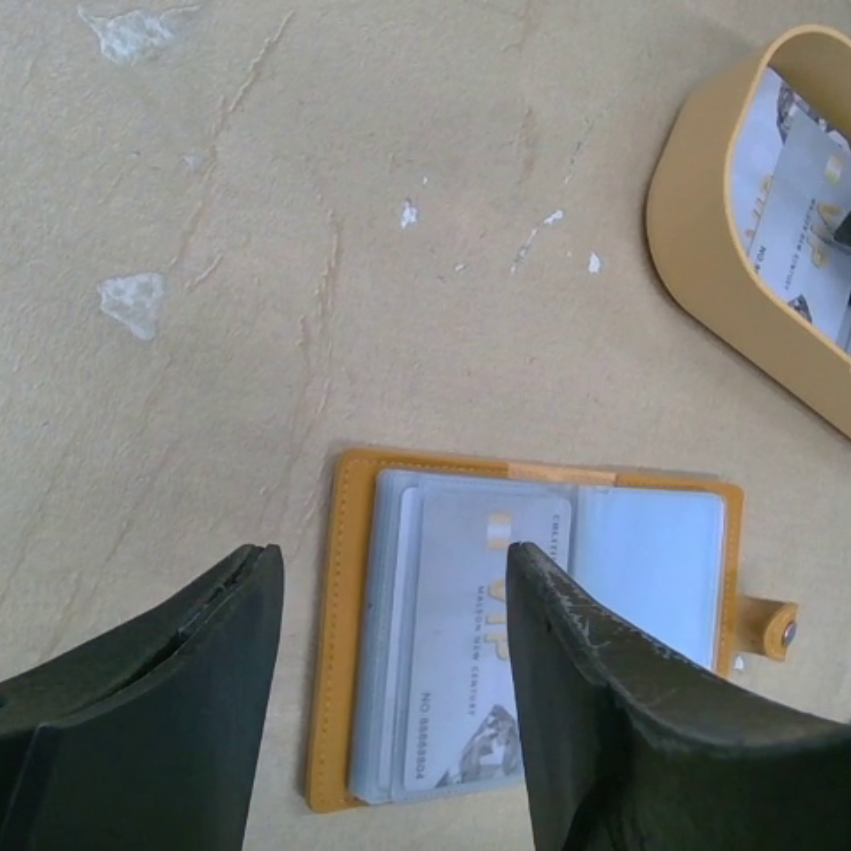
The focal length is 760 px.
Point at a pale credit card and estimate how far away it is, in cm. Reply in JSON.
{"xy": [474, 522], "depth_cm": 22.5}
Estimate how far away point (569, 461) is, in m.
0.259
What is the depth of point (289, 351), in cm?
21.5
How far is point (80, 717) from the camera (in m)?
0.066
